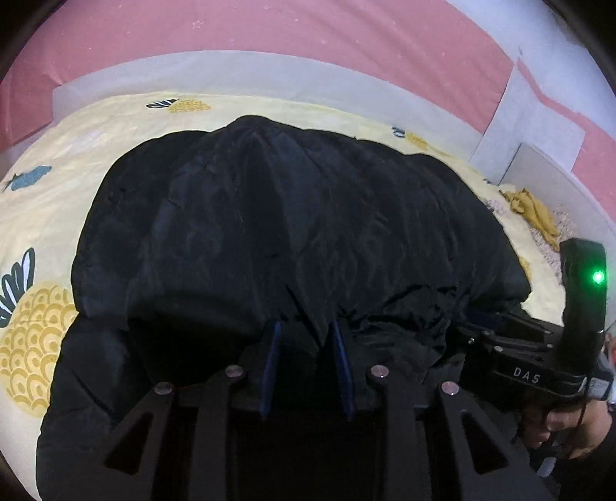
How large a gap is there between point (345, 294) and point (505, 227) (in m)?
0.720

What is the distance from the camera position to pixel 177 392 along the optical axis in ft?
0.207

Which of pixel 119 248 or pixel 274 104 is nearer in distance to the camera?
pixel 119 248

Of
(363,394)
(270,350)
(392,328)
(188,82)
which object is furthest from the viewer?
(188,82)

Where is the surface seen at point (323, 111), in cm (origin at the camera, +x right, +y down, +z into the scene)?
(5.7, -45.5, 60.3)

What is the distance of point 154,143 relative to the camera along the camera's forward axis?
0.488 feet

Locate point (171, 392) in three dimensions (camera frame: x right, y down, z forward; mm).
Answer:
(-43, 42, 61)

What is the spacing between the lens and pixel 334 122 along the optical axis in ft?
1.878

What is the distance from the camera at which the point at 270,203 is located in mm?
135

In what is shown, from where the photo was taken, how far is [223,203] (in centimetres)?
12.9

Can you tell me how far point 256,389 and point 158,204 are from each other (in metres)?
0.124

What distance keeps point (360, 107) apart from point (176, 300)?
2.585 feet

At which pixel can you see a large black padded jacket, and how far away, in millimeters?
(269, 231), 132 millimeters

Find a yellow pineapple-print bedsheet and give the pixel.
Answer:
(46, 215)

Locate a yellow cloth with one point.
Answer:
[535, 212]

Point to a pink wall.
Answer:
(269, 30)

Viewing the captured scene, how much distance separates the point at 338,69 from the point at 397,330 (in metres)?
0.735

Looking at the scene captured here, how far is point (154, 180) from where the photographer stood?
0.133m

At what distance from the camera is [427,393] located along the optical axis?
0.208 ft

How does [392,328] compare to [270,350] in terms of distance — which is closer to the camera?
[270,350]

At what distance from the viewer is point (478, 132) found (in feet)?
2.353
